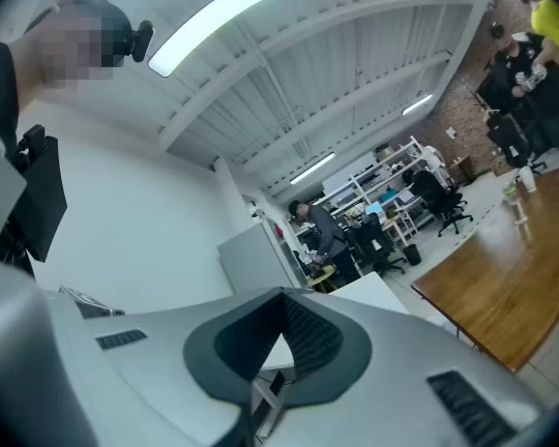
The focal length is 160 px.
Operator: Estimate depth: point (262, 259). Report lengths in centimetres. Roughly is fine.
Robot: 131
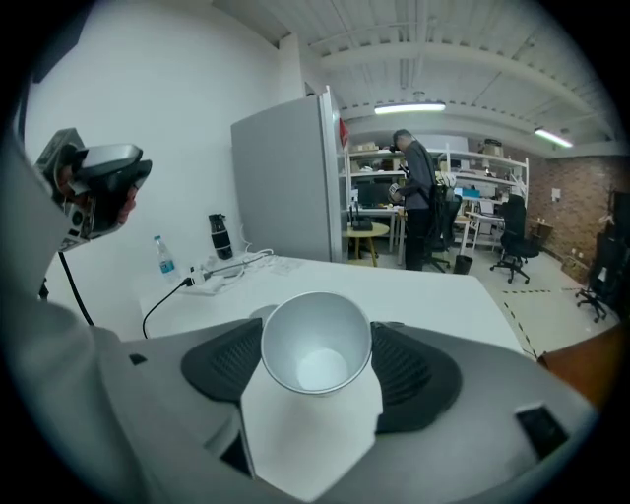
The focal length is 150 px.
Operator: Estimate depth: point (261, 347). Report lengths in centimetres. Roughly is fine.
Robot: 8
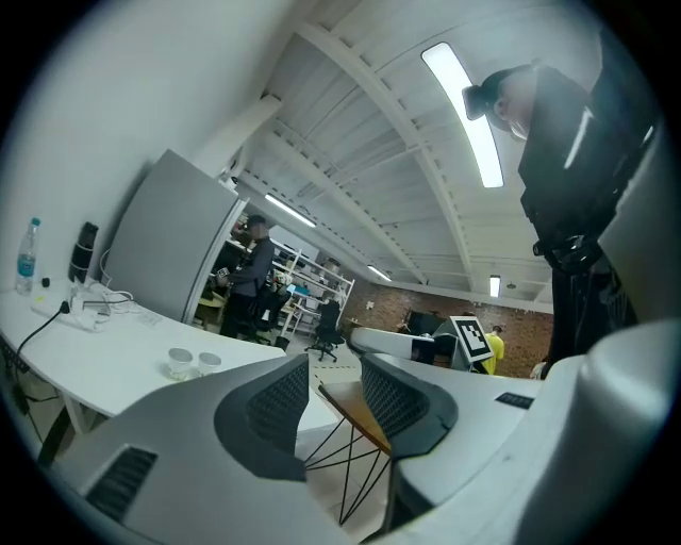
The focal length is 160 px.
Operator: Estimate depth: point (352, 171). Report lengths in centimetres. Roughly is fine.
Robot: 210
